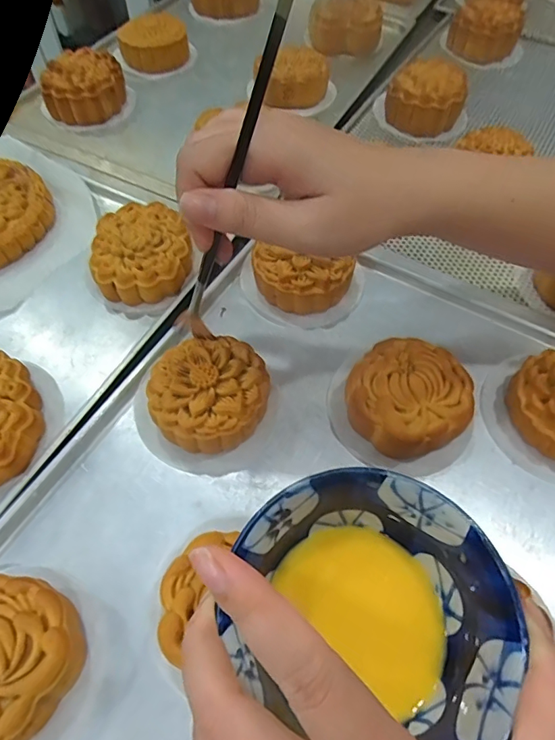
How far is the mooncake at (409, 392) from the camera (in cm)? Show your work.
Endpoints: (344, 399), (474, 399)
Real span: about 8.5 cm
Span in pixels = 474 - 344 = 130 px
Focal length: about 480 px
Depth = focal length * real span / span in pixels = 480 * 8.5 / 130 = 31.4 cm
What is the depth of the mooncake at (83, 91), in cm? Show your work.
Endpoints: (39, 85), (125, 85)
Real span: about 8.6 cm
Span in pixels = 125 - 39 = 86 px
Depth = focal length * real span / span in pixels = 480 * 8.6 / 86 = 48.0 cm
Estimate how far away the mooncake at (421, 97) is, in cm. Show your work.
Endpoints: (385, 97), (467, 97)
Real span: about 8.2 cm
Span in pixels = 467 - 385 = 82 px
Depth = focal length * real span / span in pixels = 480 * 8.2 / 82 = 48.0 cm
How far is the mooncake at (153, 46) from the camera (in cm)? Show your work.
Endpoints: (118, 42), (188, 42)
Real span: about 7.9 cm
Span in pixels = 188 - 118 = 70 px
Depth = focal length * real span / span in pixels = 480 * 7.9 / 70 = 54.2 cm
